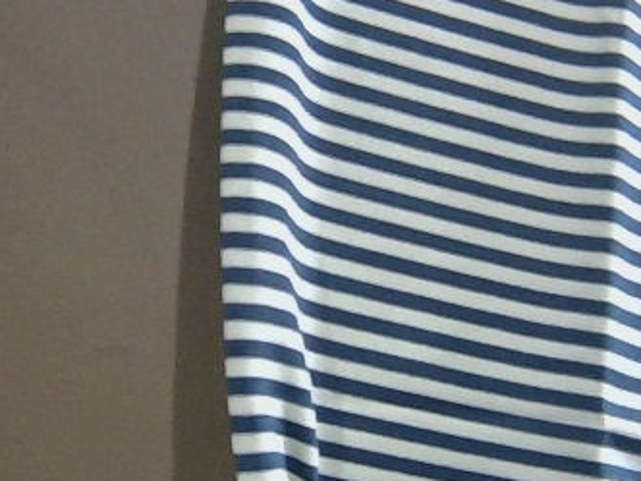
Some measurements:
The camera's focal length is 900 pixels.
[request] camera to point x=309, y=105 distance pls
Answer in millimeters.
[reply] 182 mm
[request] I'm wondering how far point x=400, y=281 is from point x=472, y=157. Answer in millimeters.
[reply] 30 mm
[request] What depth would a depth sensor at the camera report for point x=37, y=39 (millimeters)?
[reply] 173 mm
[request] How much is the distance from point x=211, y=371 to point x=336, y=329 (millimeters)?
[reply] 26 mm
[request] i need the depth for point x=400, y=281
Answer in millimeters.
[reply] 181 mm
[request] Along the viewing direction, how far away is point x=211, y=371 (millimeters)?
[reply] 170 mm
